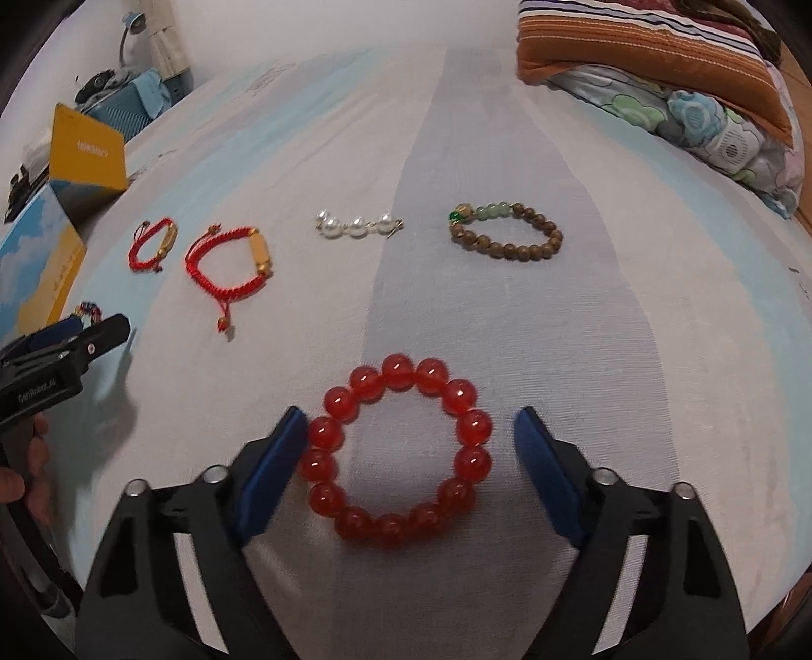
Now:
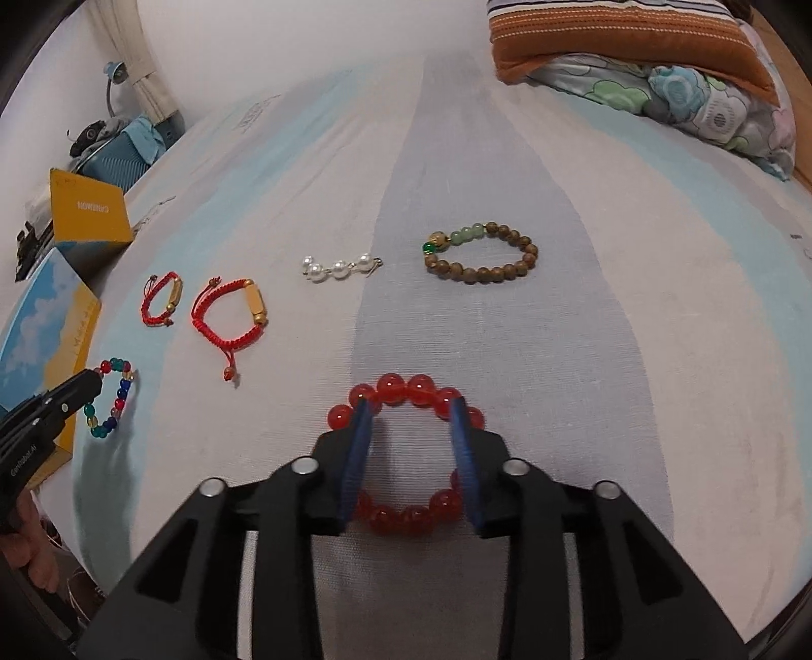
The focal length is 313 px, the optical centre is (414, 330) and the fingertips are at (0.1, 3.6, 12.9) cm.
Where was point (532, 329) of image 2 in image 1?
[554, 313]
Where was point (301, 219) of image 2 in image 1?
[314, 176]
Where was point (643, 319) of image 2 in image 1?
[657, 318]
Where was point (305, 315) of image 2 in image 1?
[316, 269]
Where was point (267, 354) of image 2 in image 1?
[269, 307]
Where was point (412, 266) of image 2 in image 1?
[435, 234]
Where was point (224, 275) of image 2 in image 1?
[226, 223]
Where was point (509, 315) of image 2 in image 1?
[532, 295]
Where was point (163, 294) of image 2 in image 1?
[155, 239]
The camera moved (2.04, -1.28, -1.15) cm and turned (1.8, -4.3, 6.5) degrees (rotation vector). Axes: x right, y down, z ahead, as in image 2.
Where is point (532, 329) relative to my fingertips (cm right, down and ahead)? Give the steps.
Match in image 1: (554, 313)
Lens distortion: too large to triangulate
Depth by eye: about 15.1 cm
Right of the camera: about 6.0 cm
Down from the camera: about 0.0 cm
From the fingertips = (right, down, depth) - fingertips = (6.0, 0.0, 15.1) - (0.1, 3.6, 12.9) = (5.9, -3.6, 2.2) cm
Between the fingers? no
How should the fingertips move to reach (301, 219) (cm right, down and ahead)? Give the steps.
Match in image 1: (314, 176)
Lens distortion: too large to triangulate
Depth by eye: about 24.7 cm
Right of the camera: about -9.8 cm
Down from the camera: about -9.7 cm
From the fingertips = (right, down, depth) - fingertips = (-9.8, -9.7, 24.7) - (0.1, 3.6, 12.9) = (-9.9, -13.3, 11.8) cm
Between the fingers? no
